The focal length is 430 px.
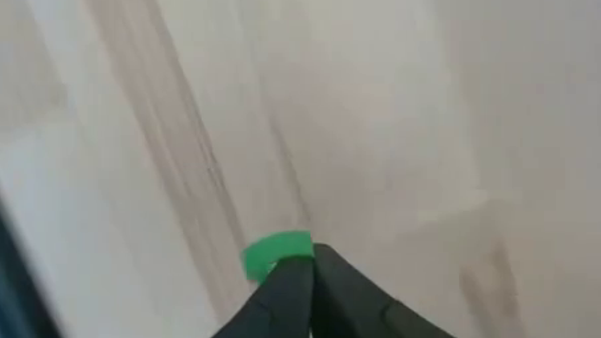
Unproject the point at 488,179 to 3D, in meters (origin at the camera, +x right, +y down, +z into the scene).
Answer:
(0.068, 0.004, 0.164)

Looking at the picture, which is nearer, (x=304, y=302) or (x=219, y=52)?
(x=304, y=302)

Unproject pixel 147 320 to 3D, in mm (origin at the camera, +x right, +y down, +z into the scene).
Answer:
(-64, 63, 172)

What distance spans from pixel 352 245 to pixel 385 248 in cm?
1.3

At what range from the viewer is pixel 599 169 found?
16.4cm

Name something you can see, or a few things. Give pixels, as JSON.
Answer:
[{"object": "small green rubber band", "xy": [277, 253]}]

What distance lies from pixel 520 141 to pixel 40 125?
17.8 centimetres

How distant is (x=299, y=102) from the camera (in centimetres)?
15.8

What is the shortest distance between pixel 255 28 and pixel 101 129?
6.8 centimetres

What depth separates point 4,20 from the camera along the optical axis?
0.498ft

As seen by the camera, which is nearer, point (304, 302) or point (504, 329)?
point (304, 302)

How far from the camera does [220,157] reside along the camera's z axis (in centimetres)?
16.1

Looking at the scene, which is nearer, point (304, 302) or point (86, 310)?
point (304, 302)

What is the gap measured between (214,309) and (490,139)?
124 millimetres

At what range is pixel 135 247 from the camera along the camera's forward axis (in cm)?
16.7

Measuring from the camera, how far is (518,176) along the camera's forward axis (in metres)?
0.164

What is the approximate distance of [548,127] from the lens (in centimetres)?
16.1

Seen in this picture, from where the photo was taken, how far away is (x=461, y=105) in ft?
0.522
